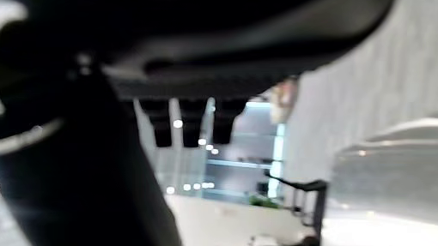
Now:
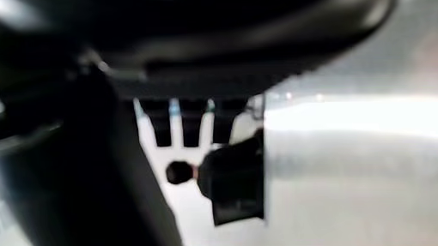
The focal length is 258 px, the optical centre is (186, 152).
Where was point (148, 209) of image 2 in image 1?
on the gripper
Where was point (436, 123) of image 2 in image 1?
out of view
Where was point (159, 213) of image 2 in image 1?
on the gripper
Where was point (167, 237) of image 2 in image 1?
on the gripper
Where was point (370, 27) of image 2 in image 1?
on the gripper
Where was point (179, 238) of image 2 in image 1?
on the gripper
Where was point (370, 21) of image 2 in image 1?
on the gripper
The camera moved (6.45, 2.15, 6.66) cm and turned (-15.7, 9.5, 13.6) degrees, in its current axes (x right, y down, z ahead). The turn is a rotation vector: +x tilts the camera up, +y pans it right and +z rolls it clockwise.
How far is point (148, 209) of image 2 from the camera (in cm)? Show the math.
Match in image 1: it moves with the camera, so can't triangulate
Estimated depth ~ 6.1 cm
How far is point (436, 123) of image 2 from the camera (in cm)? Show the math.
Match in image 1: out of view, so can't triangulate
Estimated depth ~ 14.8 cm
